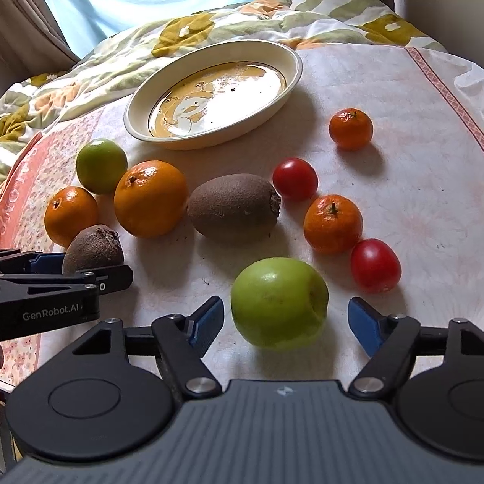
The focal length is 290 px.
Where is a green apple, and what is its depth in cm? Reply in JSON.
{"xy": [278, 307], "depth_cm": 11.5}
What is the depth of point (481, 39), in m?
0.572
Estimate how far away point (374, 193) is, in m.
0.208
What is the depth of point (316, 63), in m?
0.310
